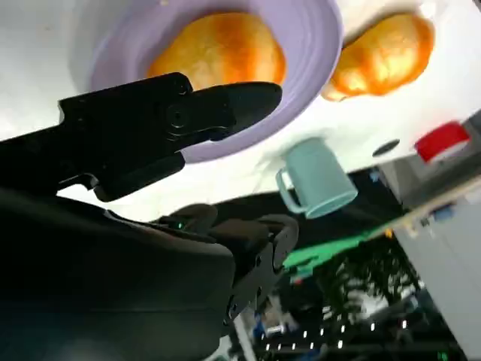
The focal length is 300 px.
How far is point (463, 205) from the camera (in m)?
1.898
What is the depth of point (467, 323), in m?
2.128
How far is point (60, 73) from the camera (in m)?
0.191
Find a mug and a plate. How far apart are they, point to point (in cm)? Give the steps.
Mug: pixel (316, 181), depth ≈ 39.7 cm
Plate: pixel (319, 45), depth ≈ 23.8 cm
Difference in the image plane ≈ 11.6 cm
Depth difference = 39.7 − 23.8 = 15.9 cm
Distance = √(difference in the image plane² + depth difference²) = √(11.6² + 15.9²) = 19.7 cm
